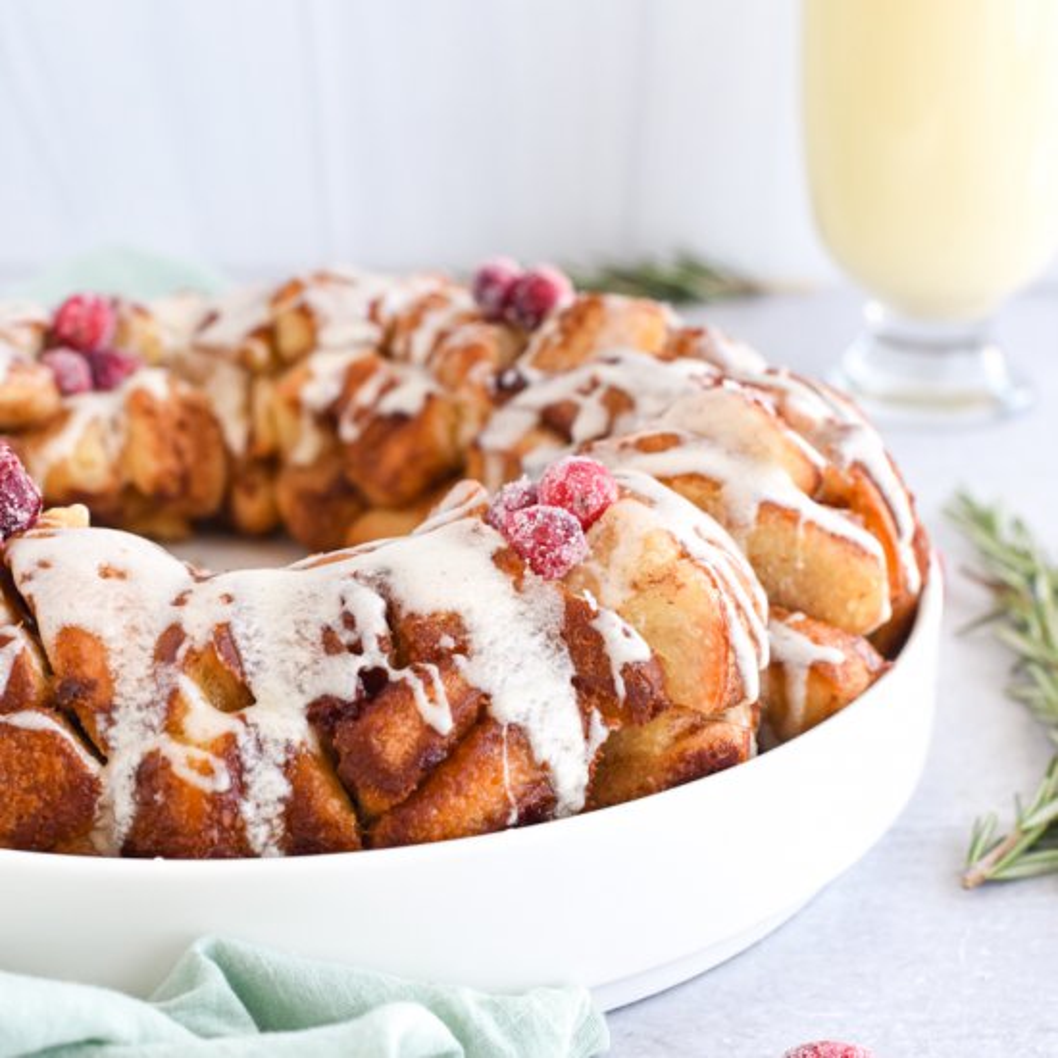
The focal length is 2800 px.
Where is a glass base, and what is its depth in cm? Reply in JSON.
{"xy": [930, 372], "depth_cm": 101.9}
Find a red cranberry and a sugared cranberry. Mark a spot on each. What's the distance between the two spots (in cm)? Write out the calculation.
Red cranberry: pixel (579, 489), depth: about 63.8 cm
Sugared cranberry: pixel (547, 539), depth: about 62.7 cm
Gap across the image: about 1.4 cm
Depth gap = 63.8 - 62.7 = 1.1 cm
Distance = sqrt(gap across the image^2 + depth gap^2) = sqrt(1.4^2 + 1.1^2) = 1.8 cm
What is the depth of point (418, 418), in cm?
78.2
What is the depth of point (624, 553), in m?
0.631
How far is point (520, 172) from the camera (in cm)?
119.0
